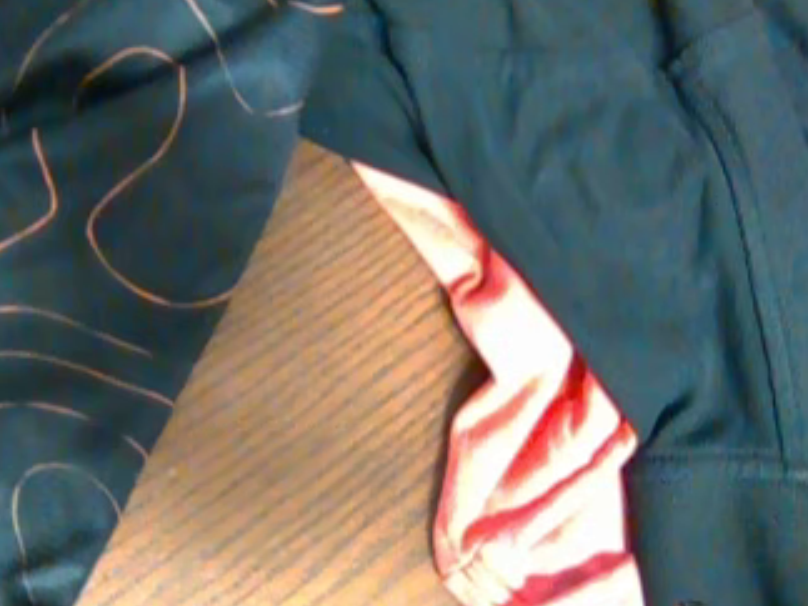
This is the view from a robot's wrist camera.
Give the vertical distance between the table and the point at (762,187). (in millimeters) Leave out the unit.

46

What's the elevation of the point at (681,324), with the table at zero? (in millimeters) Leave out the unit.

27

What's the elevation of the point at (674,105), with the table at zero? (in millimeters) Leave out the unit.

39

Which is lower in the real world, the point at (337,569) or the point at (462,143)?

point at (337,569)

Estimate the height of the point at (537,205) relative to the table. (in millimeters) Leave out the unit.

28

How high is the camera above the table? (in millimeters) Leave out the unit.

233

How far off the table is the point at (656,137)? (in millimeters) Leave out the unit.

38

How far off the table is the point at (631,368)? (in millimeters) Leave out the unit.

24

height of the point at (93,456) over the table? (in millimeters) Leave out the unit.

0

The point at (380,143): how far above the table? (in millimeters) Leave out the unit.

17

